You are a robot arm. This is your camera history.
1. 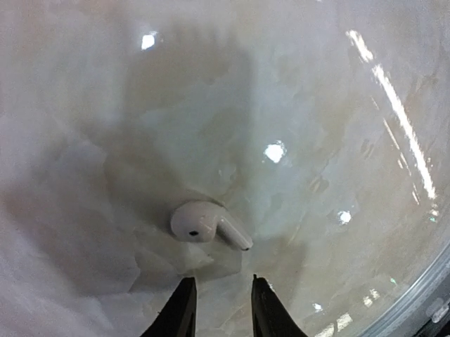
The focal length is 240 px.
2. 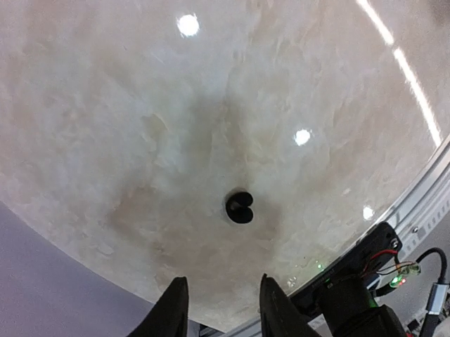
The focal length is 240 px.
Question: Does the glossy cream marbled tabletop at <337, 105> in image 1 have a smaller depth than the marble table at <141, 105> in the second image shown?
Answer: Yes.

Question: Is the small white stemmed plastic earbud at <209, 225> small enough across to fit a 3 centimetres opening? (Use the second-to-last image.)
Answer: Yes.

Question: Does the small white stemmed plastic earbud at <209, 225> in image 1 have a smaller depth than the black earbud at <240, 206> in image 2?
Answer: Yes.

